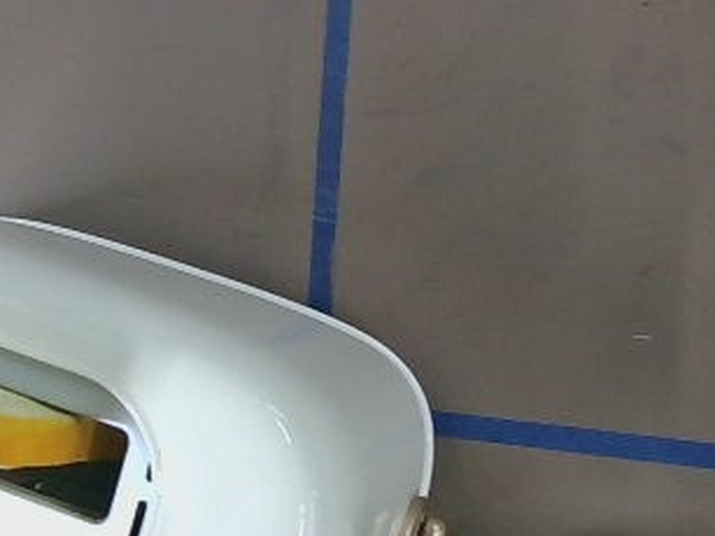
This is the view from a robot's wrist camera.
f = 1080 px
The camera sees the spot at <585, 22> at a depth of four hundred ten millimetres.
The Euclidean distance from the spot at <54, 506> to the spot at <66, 357> measures forty-two millimetres.
The scene depth at the spot at <131, 518> is two hundred eighty-three millimetres.
The picture puts the spot at <61, 73> at a depth of four hundred fifty-nine millimetres.
Between the spot at <292, 327> and the spot at <54, 506>, the one closer to the camera is the spot at <54, 506>.
